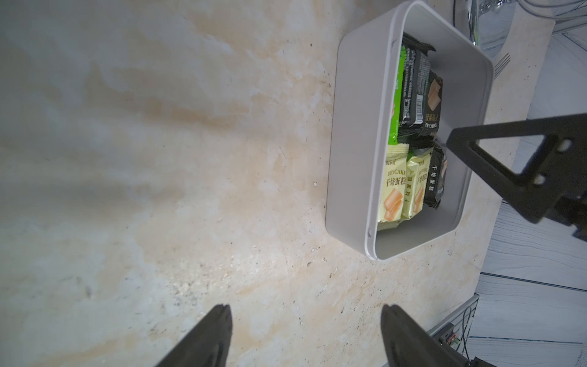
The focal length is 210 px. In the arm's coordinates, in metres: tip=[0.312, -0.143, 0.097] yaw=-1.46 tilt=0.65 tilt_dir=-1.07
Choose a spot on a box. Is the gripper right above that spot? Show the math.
Box: pixel (355, 127)
Going straight down, the gripper lands at: (237, 237)
Gap right in the image ≈ 0.092 m
Gap up in the image ≈ 0.078 m
Image right, in the arm's axes = (cos(yaw), sin(yaw)) = (cos(-1.46), sin(-1.46)) = (0.111, -0.994)
Image up, in the arm's axes = (-sin(yaw), cos(yaw)) = (0.994, 0.111)
Move = gap right * image right + gap up * image up = 0.092 * (0.111, -0.994) + 0.078 * (0.994, 0.111) = (0.088, -0.083) m
Goal = tip + move = (0.312, -0.143) + (0.088, -0.083) = (0.400, -0.226) m
Distance to move = sqrt(0.088^2 + (-0.083)^2) = 0.121 m
Lined up (within 0.02 m)? 0.121 >= 0.02, so no
